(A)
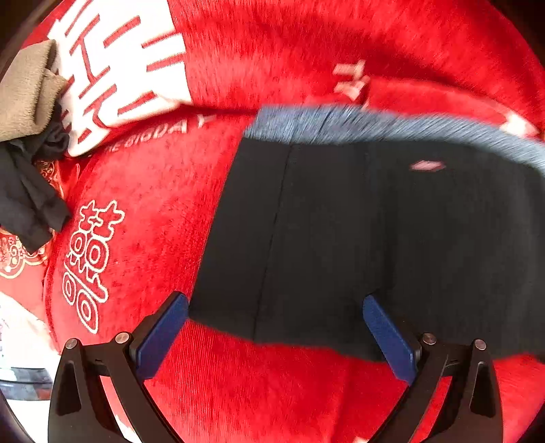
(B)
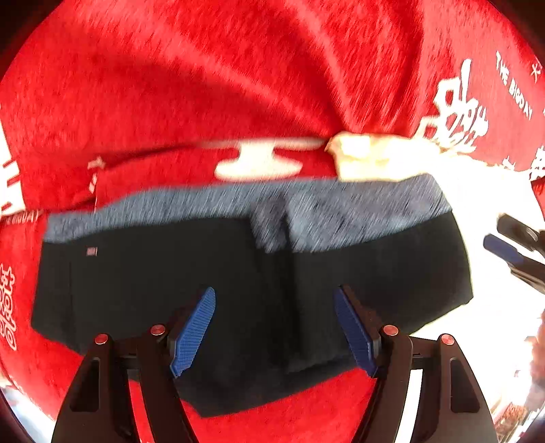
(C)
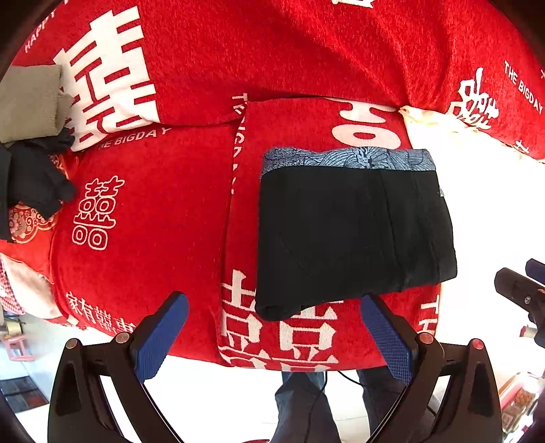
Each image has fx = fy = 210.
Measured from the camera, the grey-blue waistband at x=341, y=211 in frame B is 18.4 centimeters away.
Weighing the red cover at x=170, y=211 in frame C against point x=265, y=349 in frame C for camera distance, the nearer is point x=265, y=349 in frame C.
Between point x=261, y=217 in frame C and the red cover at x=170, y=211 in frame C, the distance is 19.8 centimeters.
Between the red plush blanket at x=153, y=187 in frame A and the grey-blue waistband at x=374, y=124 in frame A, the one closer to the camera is the grey-blue waistband.
